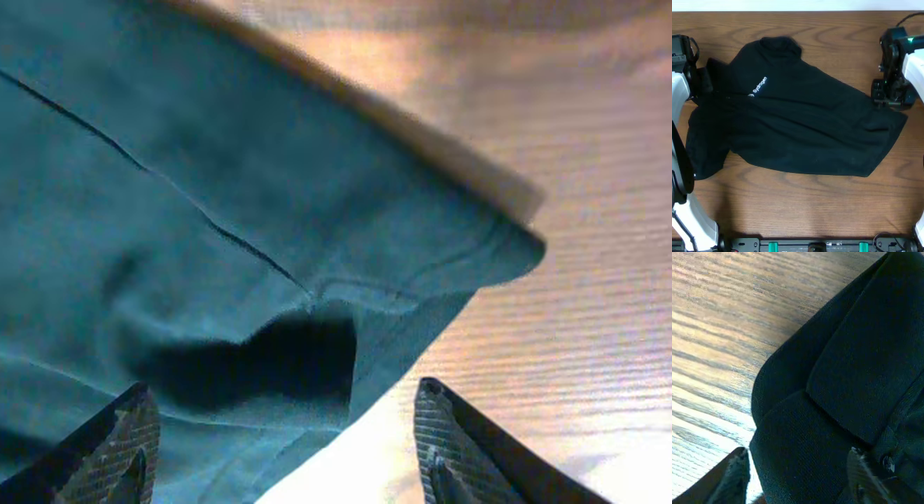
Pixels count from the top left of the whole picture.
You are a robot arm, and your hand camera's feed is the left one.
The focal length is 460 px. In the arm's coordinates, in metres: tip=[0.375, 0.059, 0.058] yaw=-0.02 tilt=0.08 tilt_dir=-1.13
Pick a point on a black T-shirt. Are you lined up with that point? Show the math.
Black T-shirt: at (119, 210)
Spot straight below the gripper: (276, 251)
Error right in the image ≈ -0.053 m
Error up in the image ≈ 0.014 m
Image right, in the arm's axes = (cos(yaw), sin(yaw)) = (cos(-0.02), sin(-0.02)) = (1.000, -0.020)
Image up, in the arm's axes = (-sin(yaw), cos(yaw)) = (0.020, 1.000)
Move = error right × image right + error up × image up = -0.053 × (1.000, -0.020) + 0.014 × (0.020, 1.000) = (-0.053, 0.015) m
New position = tip + move = (0.375, 0.059) + (-0.053, 0.015) = (0.322, 0.074) m
Length of the move = √((-0.053)² + 0.015²) = 0.055 m
Lined up (within 0.02 m)? 0.055 ≥ 0.02, so no
